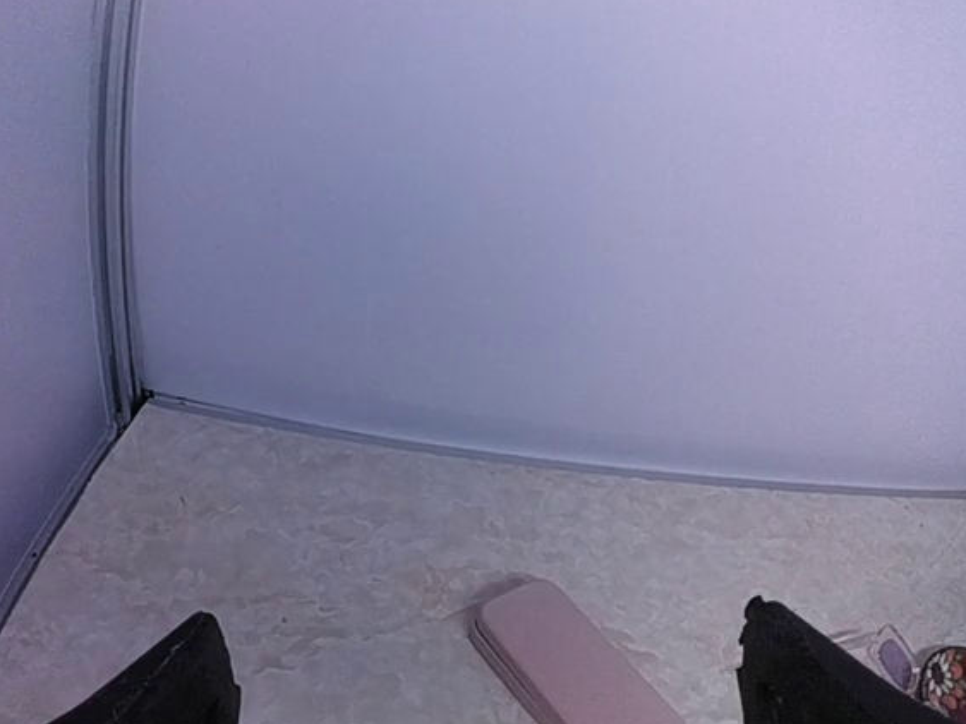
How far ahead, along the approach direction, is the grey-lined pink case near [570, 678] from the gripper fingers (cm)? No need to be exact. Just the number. 16
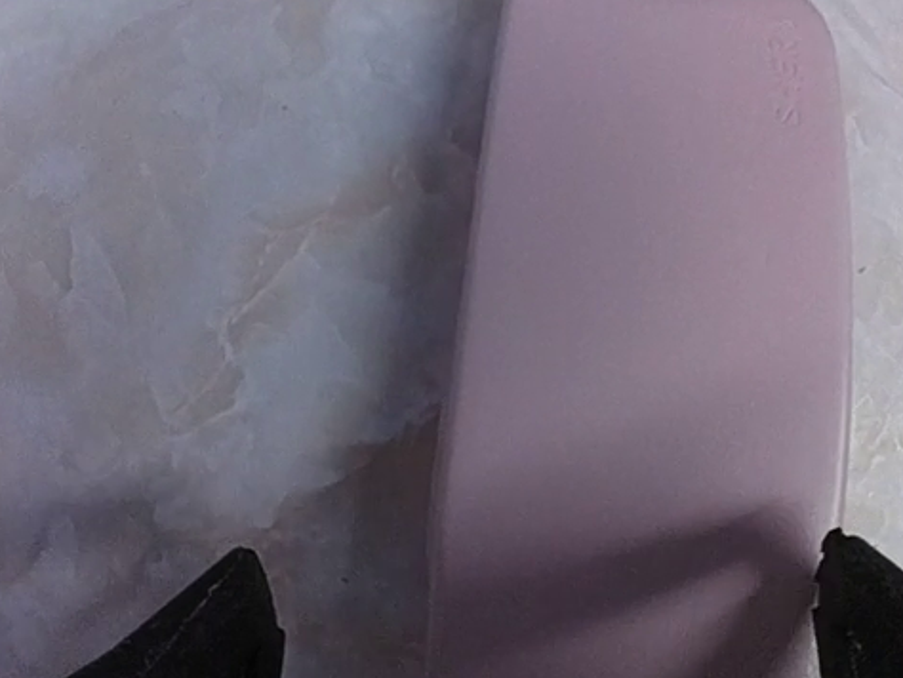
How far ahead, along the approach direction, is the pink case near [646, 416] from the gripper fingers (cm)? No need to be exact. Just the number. 2
